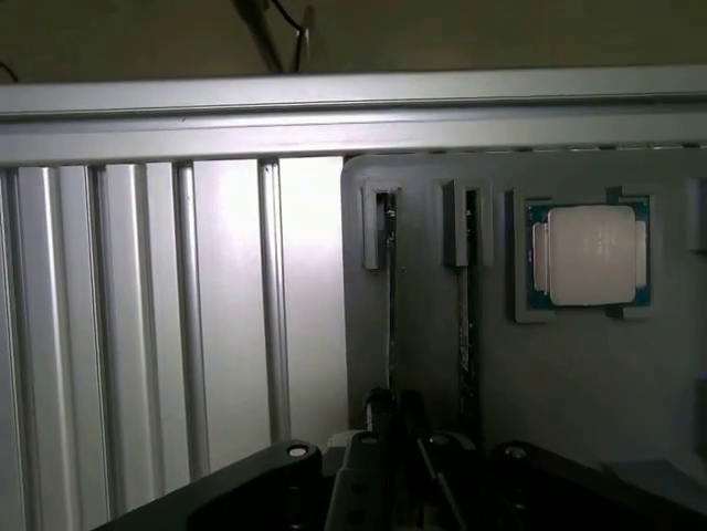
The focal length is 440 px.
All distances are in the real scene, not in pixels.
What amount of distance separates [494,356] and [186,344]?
0.14 metres

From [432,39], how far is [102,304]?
1.03 metres

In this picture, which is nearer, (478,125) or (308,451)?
(308,451)

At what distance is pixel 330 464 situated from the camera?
0.344ft

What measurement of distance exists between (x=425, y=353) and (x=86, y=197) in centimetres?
16.9

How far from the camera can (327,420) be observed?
200 mm

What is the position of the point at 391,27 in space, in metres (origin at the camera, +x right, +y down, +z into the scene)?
(0.090, -0.568, 1.010)

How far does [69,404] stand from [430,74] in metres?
0.22

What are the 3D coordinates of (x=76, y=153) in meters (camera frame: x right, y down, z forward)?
(-0.124, -0.052, 0.193)

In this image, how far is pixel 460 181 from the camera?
6.95 inches

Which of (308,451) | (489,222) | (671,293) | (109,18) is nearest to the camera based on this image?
(308,451)

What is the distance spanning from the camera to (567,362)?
0.639ft

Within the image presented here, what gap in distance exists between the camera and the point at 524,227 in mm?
184

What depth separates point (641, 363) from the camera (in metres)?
0.20

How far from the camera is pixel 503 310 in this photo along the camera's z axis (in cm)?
19.3

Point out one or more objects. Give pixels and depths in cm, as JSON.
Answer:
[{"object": "square silver processor chip", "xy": [586, 254], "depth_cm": 18.0}, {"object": "grey holder", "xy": [425, 366], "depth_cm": 19.3}, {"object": "ram", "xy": [389, 321], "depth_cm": 18.7}]

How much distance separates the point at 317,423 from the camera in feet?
0.66

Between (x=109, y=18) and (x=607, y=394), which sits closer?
(x=607, y=394)
